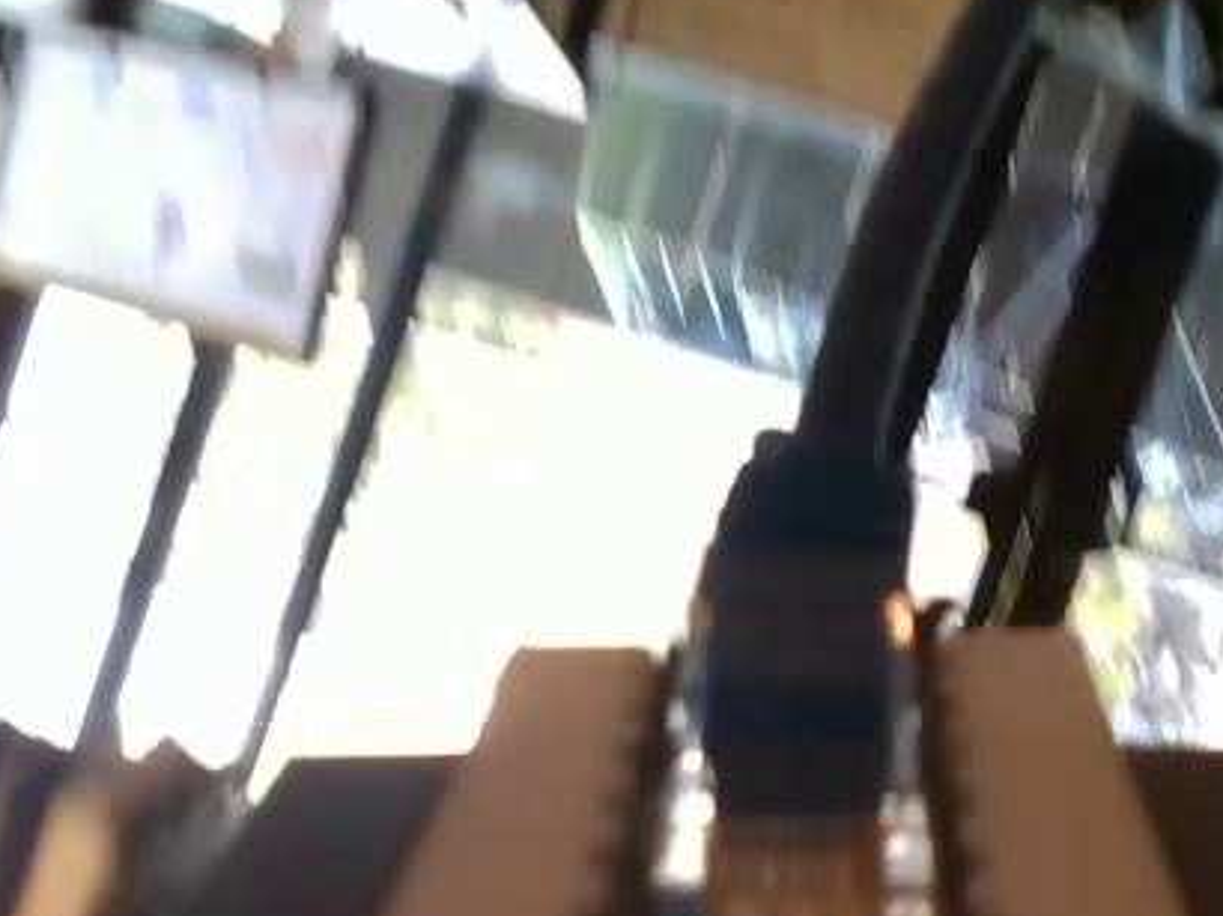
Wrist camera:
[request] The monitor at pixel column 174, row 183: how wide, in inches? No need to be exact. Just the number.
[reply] 14
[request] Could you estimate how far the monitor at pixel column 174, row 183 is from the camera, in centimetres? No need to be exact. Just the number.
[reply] 189
